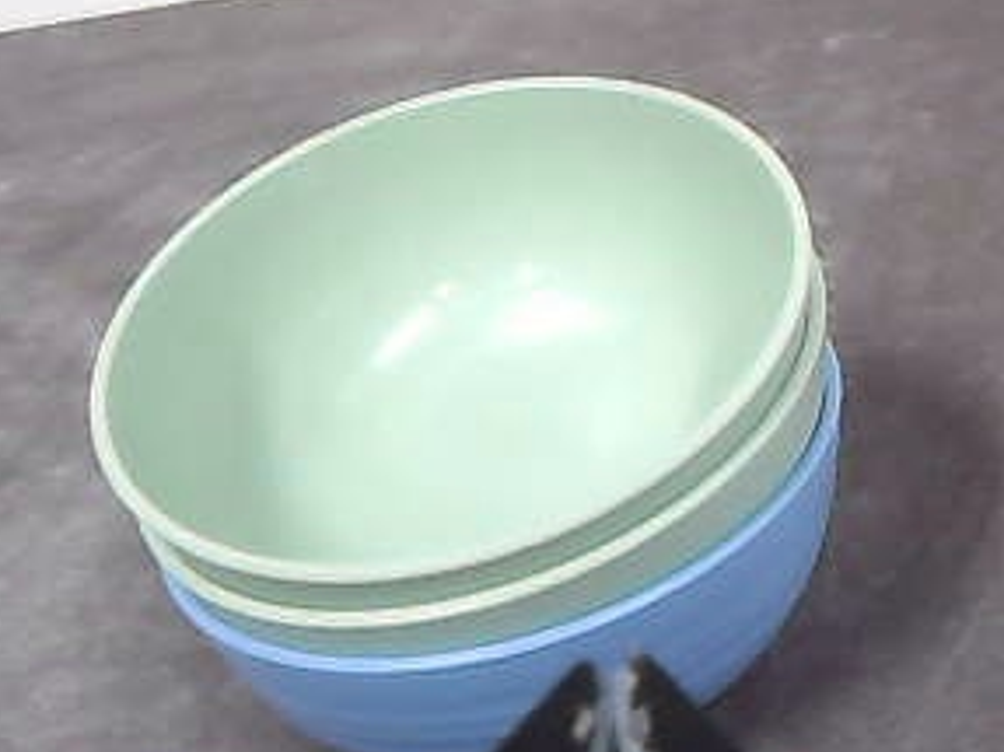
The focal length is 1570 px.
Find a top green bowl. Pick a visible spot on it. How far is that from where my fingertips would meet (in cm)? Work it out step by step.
Where the fingertips would meet: at (614, 701), depth ≈ 13.4 cm
Top green bowl: at (453, 337), depth ≈ 37.1 cm
Ahead = object depth - fingertip depth = 37.1 - 13.4 = 23.7 cm
Right of the fingertips ≈ -3.8 cm
Down from the fingertips ≈ -4.0 cm
Distance = √(ahead² + right² + down²) = √(23.7² + (-3.8)² + (-4.0)²) = 24.3 cm
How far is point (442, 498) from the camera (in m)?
0.35
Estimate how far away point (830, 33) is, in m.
0.59
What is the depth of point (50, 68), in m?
0.78
